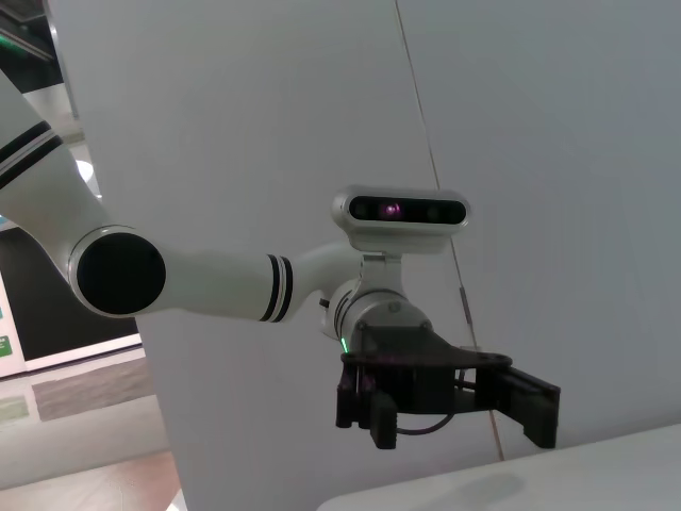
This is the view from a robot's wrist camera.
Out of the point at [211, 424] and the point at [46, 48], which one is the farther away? The point at [46, 48].
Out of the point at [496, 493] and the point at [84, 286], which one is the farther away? The point at [496, 493].
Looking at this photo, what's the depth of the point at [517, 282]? Approx. 31in.
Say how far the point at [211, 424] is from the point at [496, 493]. Approx. 14in.
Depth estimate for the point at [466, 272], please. Approx. 31in.
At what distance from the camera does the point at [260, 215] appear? Approx. 31in.
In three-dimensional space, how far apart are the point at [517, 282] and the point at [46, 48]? Approx. 190in.
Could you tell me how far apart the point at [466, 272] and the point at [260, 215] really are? Approx. 10in.
